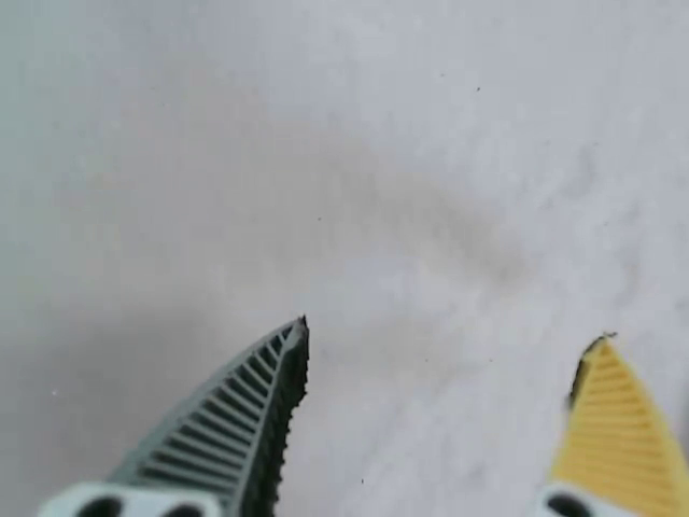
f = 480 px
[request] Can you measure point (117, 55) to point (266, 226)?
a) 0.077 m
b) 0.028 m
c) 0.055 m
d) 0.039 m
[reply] a
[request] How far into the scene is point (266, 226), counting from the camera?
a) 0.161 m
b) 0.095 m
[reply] a
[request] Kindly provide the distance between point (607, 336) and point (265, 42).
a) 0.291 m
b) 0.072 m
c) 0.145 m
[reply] c
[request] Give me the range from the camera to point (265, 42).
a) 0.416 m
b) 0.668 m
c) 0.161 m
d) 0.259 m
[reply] c
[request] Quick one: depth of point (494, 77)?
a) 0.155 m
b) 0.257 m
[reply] a
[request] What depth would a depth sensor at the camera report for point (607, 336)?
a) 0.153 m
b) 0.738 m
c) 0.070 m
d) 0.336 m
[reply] a
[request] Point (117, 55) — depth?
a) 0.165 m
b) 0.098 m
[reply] a
